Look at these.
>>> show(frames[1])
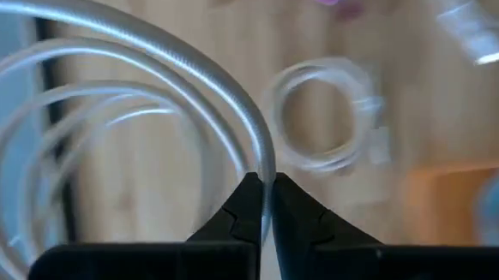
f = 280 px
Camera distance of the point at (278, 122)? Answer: The distance between the lens and the point at (278, 122) is 380 mm.
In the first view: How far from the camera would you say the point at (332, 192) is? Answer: Seen from the camera, the point at (332, 192) lies at a depth of 382 mm.
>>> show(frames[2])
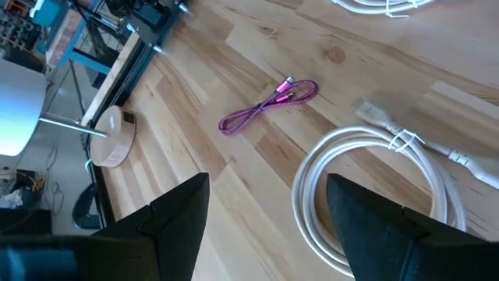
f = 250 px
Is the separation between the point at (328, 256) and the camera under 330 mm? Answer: Yep.
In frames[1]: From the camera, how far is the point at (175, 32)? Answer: In camera coordinates, the point at (175, 32) has a depth of 383 mm.
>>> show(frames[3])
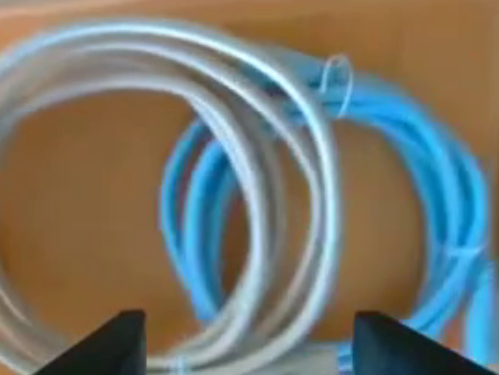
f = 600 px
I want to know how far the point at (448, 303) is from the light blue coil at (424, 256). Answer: As the crow flies, the point at (448, 303) to the light blue coil at (424, 256) is 24 mm.
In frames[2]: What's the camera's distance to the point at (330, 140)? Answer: From the lens, the point at (330, 140) is about 266 mm away.
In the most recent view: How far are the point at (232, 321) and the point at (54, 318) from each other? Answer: The Euclidean distance from the point at (232, 321) to the point at (54, 318) measures 83 mm.
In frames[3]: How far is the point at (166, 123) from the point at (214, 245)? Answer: Straight-line distance, the point at (166, 123) to the point at (214, 245): 53 mm.
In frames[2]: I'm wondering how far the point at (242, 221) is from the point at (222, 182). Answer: Between the point at (222, 182) and the point at (242, 221), the distance is 65 mm.
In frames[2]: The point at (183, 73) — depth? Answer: Relative to the camera, the point at (183, 73) sits at a depth of 496 mm.
